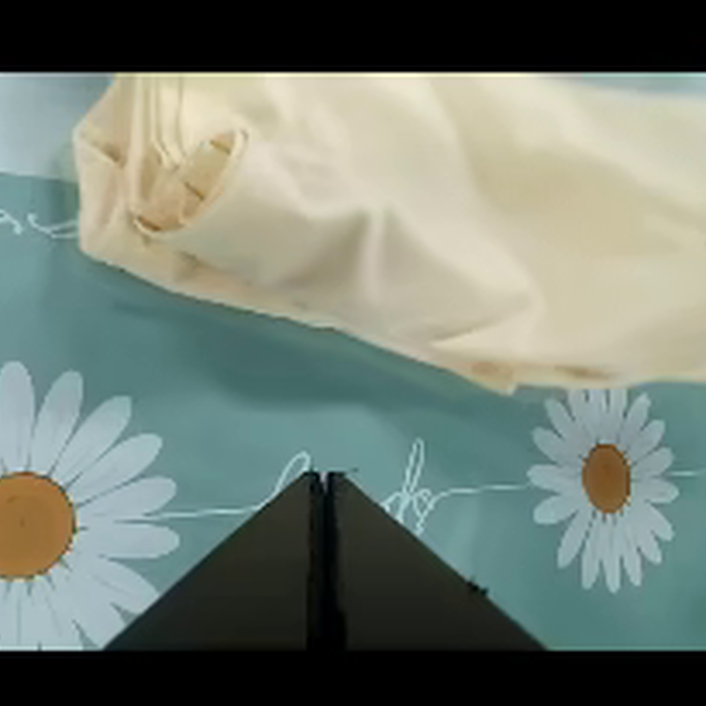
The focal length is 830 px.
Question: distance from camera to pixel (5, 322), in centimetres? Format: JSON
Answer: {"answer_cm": 30.6}

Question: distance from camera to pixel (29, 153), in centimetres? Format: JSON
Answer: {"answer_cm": 32.1}

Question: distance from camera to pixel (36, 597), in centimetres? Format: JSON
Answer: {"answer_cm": 29.6}

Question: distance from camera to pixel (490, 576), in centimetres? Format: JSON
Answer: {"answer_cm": 41.1}

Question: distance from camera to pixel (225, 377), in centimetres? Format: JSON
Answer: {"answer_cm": 35.2}

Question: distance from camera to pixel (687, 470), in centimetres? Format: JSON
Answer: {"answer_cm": 50.9}

